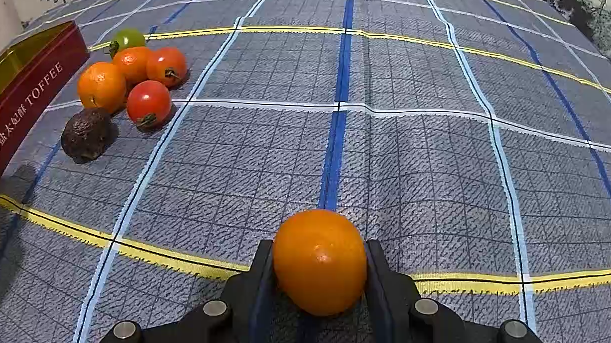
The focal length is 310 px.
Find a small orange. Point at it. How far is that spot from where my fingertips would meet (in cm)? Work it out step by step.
Where the fingertips would meet: pixel (320, 255), depth ≈ 12.9 cm
Small orange: pixel (319, 261), depth ≈ 9.5 cm
Ahead = object depth − fingertip depth = 9.5 − 12.9 = -3.4 cm
Right of the fingertips ≈ 0.0 cm
Down from the fingertips ≈ -0.8 cm
Distance = √(ahead² + right² + down²) = √((-3.4)² + 0.0² + (-0.8)²) = 3.5 cm
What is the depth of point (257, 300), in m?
0.081
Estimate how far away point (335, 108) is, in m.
0.187
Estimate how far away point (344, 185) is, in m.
0.150
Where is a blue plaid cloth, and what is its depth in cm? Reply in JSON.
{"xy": [420, 143], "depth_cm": 16.7}
